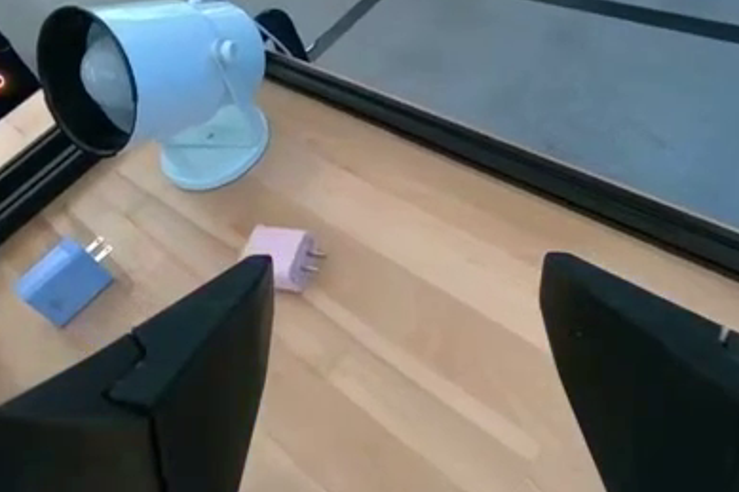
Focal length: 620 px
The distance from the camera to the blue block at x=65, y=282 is 47.0 centimetres.
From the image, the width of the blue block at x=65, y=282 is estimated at 5.5 centimetres.
